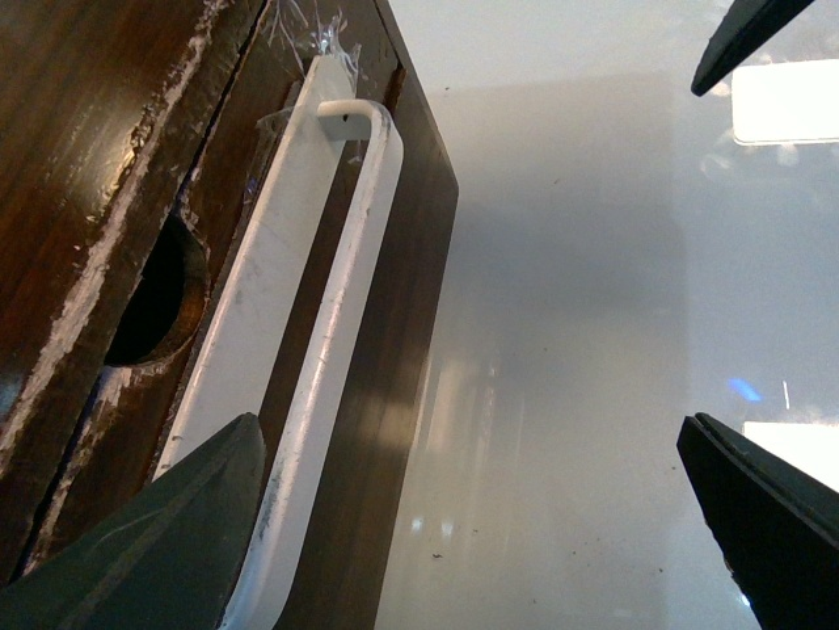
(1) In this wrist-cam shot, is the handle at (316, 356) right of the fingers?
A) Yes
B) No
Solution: B
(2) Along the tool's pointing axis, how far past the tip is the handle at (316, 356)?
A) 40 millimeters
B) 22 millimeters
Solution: A
